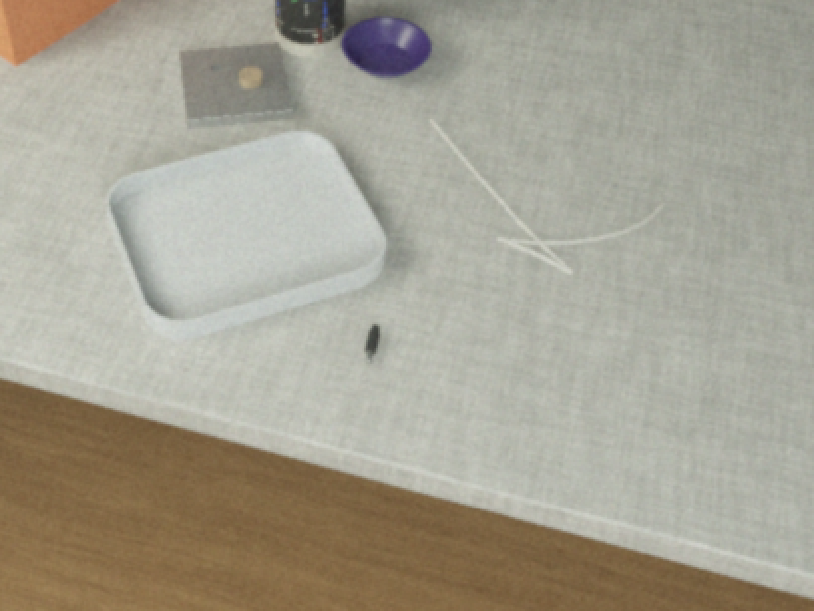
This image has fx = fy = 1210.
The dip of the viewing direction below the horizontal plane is 52°.
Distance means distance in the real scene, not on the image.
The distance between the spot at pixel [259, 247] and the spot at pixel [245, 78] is 19.7 cm.
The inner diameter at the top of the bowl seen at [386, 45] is 8.0 cm.
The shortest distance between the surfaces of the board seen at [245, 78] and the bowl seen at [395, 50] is 5.8 cm.
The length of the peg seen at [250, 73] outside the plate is 0.8 cm.
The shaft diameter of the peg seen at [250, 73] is 2.2 cm.
